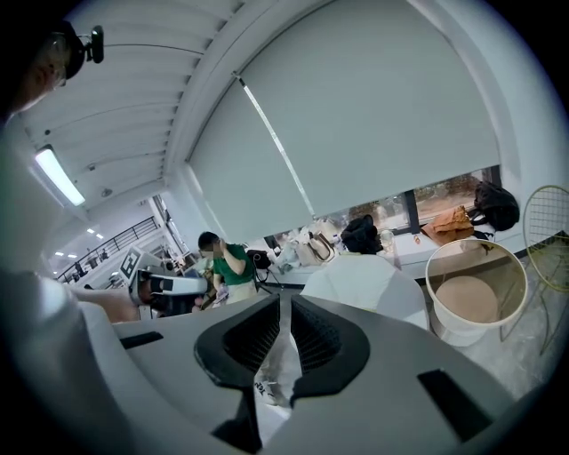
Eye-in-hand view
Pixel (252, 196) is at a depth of 152.9 centimeters.
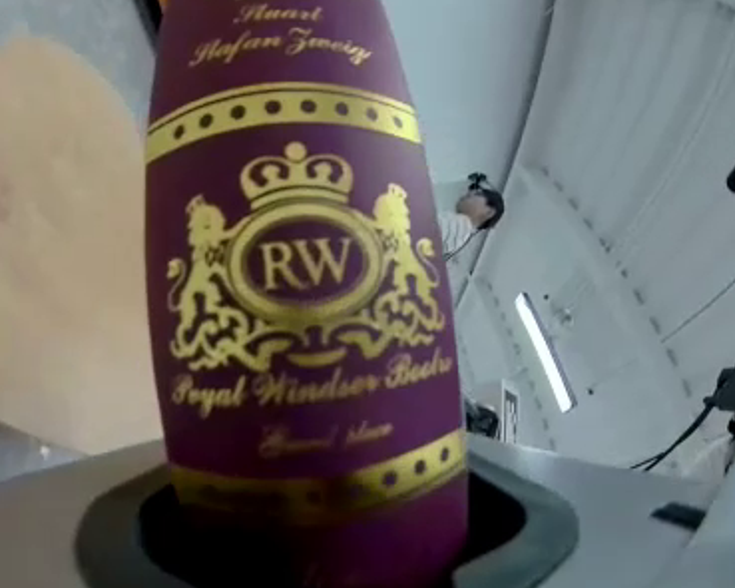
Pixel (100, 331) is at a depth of 30.6 centimeters.
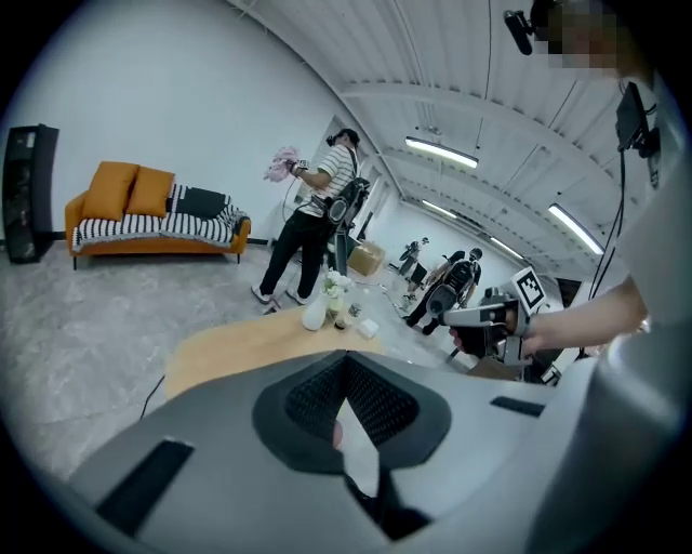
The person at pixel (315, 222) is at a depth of 117.9 centimeters.
